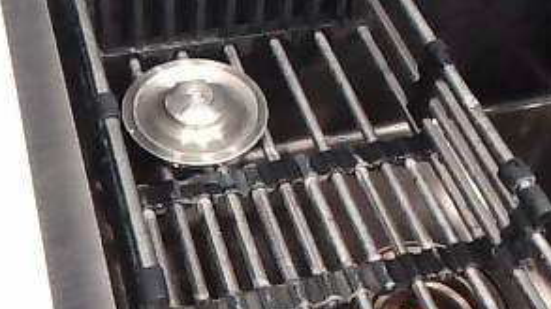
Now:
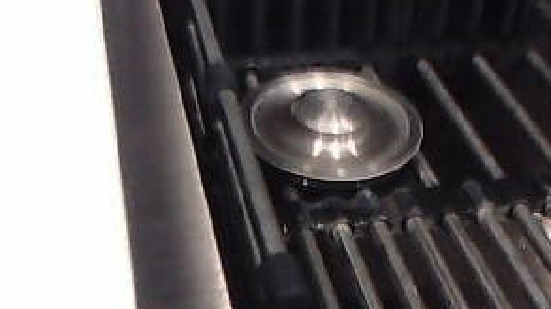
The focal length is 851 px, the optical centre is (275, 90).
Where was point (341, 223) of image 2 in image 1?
[203, 197]
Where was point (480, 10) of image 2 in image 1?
[318, 0]
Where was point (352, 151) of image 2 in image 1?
[213, 137]
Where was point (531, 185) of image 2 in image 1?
[346, 156]
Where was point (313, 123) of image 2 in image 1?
[182, 116]
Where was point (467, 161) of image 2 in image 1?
[302, 131]
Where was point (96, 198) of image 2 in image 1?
[21, 228]
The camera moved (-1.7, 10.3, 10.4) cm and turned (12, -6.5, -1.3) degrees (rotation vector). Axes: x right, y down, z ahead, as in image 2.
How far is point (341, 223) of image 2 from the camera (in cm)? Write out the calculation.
In image 1: (203, 197)
Lens distortion: small
Without the rotation = (203, 197) rotated by (-12, 6.5, 1.3) degrees = (294, 385)
Shift in y = 385 - 223 = 162 px
Pixels from centre = 385 - 90 = 295 px
Depth = (focal length * move down - pixels from centre * move ahead) / shift = (851 * 10.3 - 295 * 10.4) / 162 = (8765.3 - 3068) / 162 = 5697.3 / 162 = 35.2 cm
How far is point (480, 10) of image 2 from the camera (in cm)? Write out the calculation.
In image 1: (318, 0)
Lens distortion: small
Without the rotation = (318, 0) rotated by (-12, 6.5, 1.3) degrees = (416, 181)
Shift in y = 181 - 10 = 171 px
Pixels from centre = 181 - 90 = 91 px
Depth = (focal length * move down - pixels from centre * move ahead) / shift = (851 * 10.3 - 91 * 10.4) / 171 = (8765.3 - 946.4) / 171 = 7818.9 / 171 = 45.7 cm
